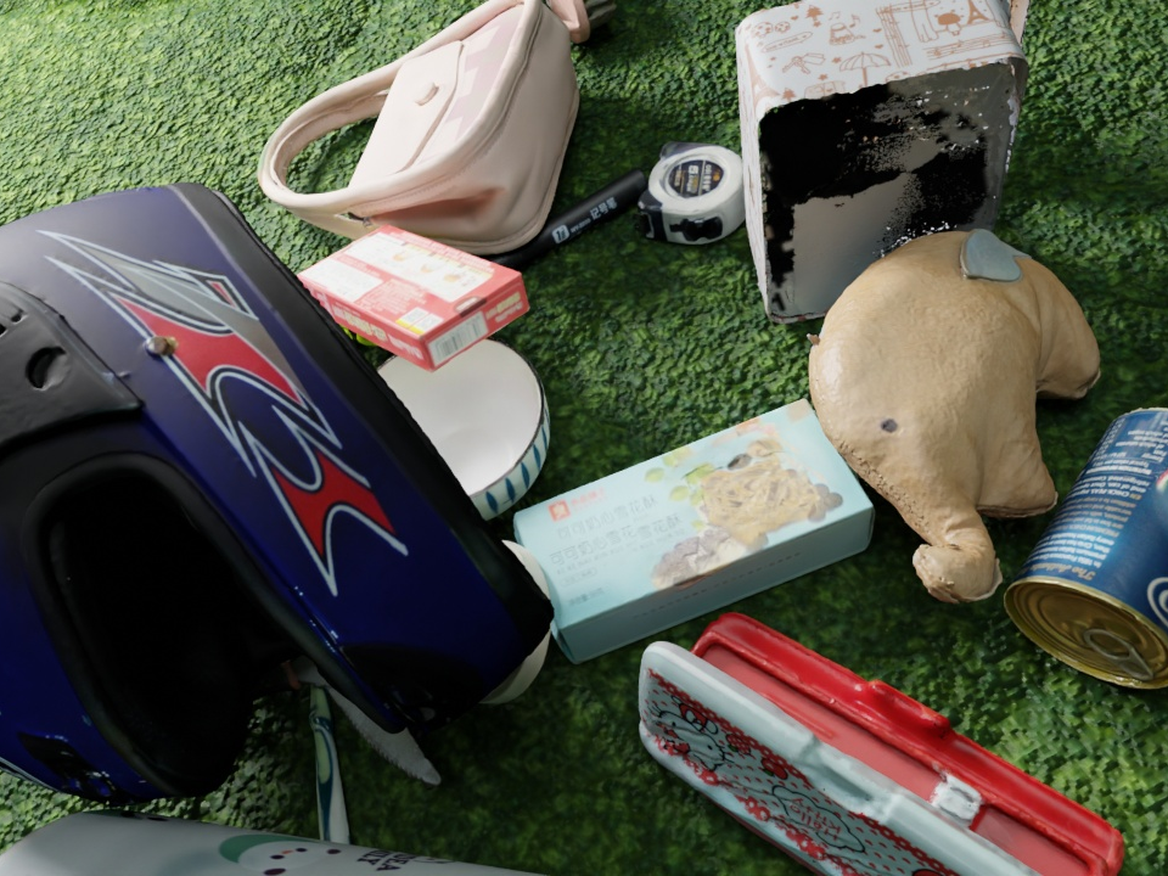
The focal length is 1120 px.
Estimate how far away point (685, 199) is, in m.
0.712
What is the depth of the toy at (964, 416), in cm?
55.8
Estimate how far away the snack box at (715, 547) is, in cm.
59.1
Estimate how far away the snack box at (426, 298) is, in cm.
68.1
